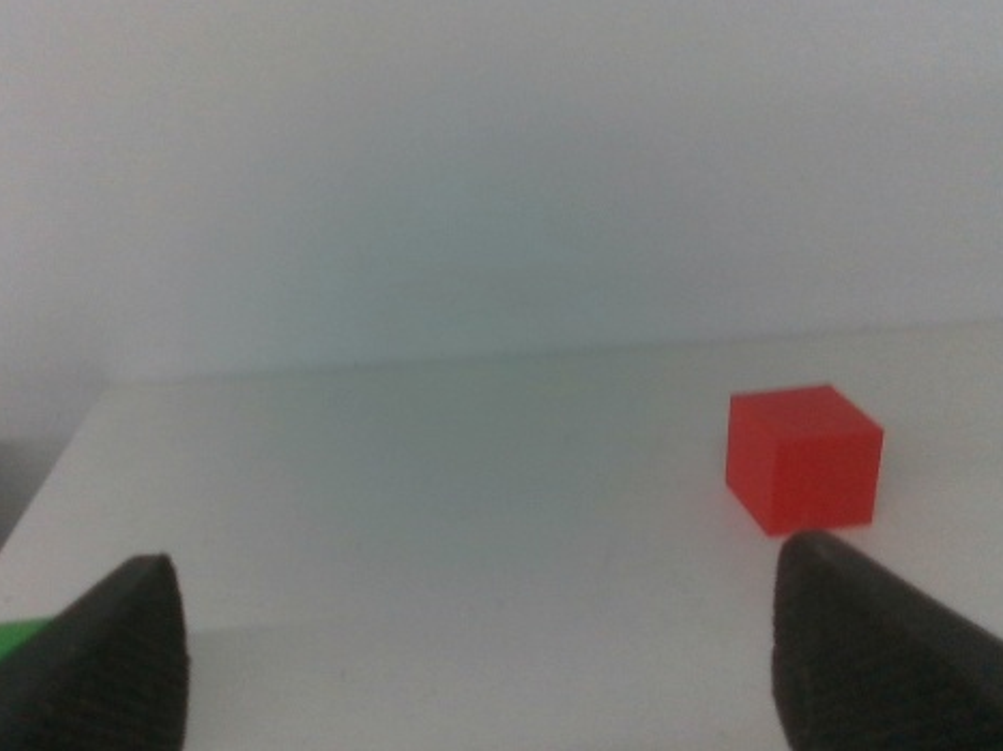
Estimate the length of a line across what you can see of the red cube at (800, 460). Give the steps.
True span ≈ 7.0 cm
Opposite edges: (727, 460), (879, 460)
Span in pixels = 879 − 727 = 152 px
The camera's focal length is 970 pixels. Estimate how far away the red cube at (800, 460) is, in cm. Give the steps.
Depth = focal length × true span / span in pixels = 970 × 7.0 / 152 = 44.7 cm
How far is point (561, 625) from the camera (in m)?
0.41
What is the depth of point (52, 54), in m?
0.58
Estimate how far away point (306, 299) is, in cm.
64.9
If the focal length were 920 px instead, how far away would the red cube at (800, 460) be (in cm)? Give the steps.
Depth = focal length × true span / span in pixels = 920 × 7.0 / 152 = 42.4 cm
